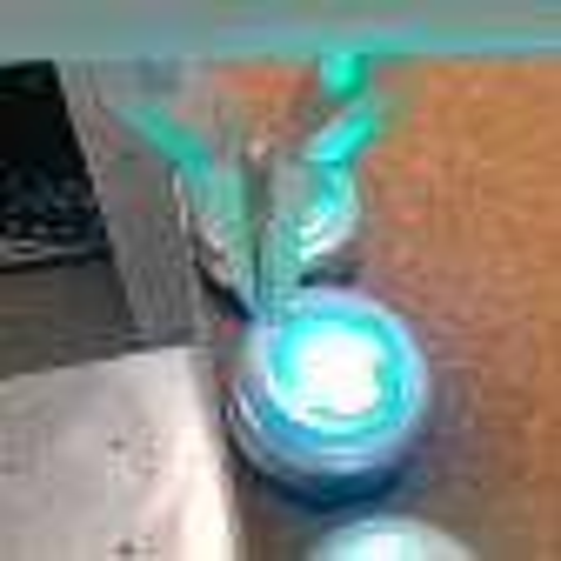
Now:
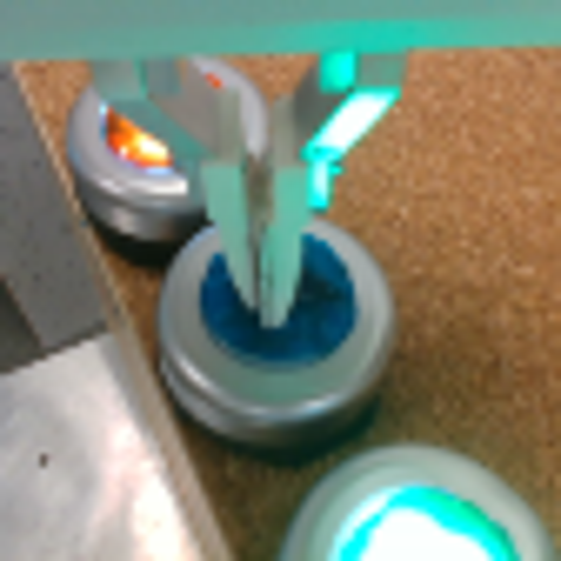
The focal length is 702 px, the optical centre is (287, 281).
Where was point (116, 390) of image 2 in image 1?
[194, 397]
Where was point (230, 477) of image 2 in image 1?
[261, 507]
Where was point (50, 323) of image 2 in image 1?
[149, 316]
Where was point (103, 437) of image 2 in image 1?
[172, 437]
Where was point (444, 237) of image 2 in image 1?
[499, 338]
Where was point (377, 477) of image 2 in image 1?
[378, 541]
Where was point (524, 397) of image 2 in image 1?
[537, 501]
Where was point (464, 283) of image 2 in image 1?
[507, 385]
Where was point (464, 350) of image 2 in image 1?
[492, 446]
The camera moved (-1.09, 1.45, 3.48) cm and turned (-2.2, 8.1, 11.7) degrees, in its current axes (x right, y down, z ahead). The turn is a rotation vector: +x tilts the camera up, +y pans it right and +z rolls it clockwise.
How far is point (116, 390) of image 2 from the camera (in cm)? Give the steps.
Match in image 1: (194, 397)
Lens distortion: small
Without the rotation = (194, 397) rotated by (2.2, -8.1, -11.7) degrees = (116, 399)
Shift in y = 399 - 390 = 9 px, too small to triangulate
Estimated depth: about 67.1 cm
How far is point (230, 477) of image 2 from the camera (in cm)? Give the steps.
Match in image 1: (261, 507)
Lens distortion: small
Without the rotation = (261, 507) rotated by (2.2, -8.1, -11.7) degrees = (206, 491)
Shift in x = 206 - 230 = -24 px
Pixels from centre = 206 - 287 = -81 px
Depth = (focal length * move right - pixels from centre * move ahead) / shift = (702 * (-1.09) - (-81) * 3.48) / (-24) = (-765.18 - (-281.88)) / (-24) = -483.3 / (-24) = 20.1 cm
